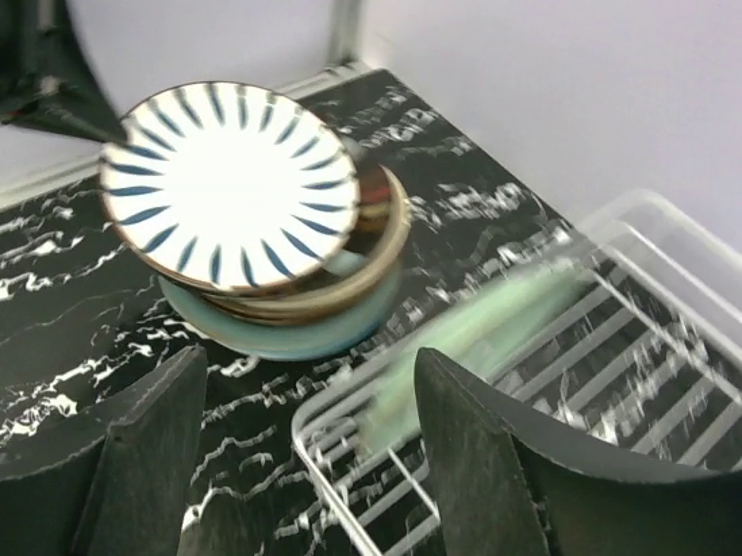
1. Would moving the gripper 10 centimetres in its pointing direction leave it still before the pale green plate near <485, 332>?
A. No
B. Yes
A
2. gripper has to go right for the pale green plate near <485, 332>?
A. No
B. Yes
B
